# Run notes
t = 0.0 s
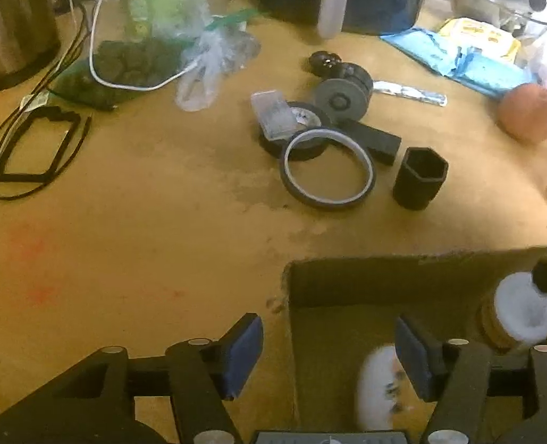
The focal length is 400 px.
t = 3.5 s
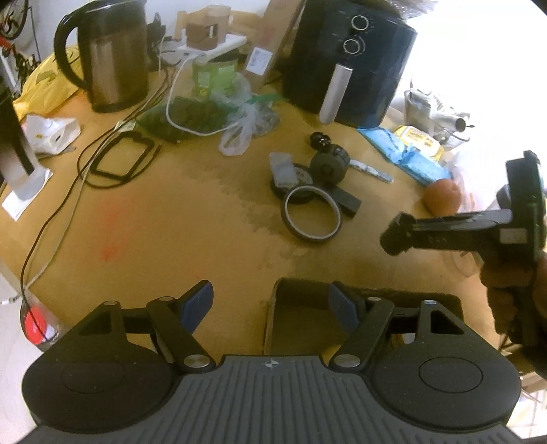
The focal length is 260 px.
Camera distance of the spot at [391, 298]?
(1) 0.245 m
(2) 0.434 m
1

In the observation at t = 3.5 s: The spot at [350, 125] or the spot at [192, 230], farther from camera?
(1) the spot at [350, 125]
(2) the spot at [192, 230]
1

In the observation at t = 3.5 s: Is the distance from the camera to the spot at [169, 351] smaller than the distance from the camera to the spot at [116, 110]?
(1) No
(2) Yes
2

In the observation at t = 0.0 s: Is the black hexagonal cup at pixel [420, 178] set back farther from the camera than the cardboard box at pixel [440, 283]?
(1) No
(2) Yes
2

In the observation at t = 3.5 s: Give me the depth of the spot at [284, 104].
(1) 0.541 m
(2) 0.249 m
1

